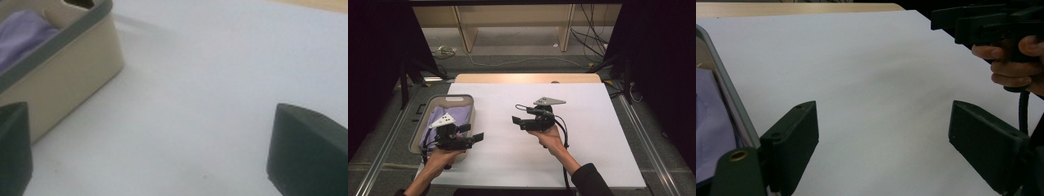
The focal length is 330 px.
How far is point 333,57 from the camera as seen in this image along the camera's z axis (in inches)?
13.04

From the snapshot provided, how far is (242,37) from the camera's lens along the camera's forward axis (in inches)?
14.92

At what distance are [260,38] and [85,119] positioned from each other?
0.203 metres

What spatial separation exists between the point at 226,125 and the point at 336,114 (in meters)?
0.083

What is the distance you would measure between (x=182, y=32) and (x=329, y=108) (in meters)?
0.186

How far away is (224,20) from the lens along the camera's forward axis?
409 mm

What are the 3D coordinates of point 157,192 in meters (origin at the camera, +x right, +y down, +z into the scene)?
(-0.014, 0.073, 0.257)

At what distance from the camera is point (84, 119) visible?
1.080 feet

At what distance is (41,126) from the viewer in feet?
1.023

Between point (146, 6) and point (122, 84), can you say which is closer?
point (122, 84)

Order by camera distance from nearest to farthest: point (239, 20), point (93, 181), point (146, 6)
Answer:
point (93, 181), point (239, 20), point (146, 6)

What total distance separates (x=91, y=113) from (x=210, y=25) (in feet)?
0.588

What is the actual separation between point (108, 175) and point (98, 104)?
9.3 centimetres

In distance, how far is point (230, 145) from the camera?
0.913 ft

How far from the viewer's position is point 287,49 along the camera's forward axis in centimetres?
35.0

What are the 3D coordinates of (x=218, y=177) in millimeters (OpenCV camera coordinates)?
(32, 60, 259)

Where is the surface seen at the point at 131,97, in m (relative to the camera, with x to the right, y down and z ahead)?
(-0.045, 0.000, 0.339)

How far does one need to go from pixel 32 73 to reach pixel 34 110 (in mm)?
38

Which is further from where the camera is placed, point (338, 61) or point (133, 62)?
point (133, 62)

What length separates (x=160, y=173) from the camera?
26.8 centimetres

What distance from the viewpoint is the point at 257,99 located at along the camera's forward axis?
1.015ft

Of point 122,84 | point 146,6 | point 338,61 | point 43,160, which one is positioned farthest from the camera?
point 146,6
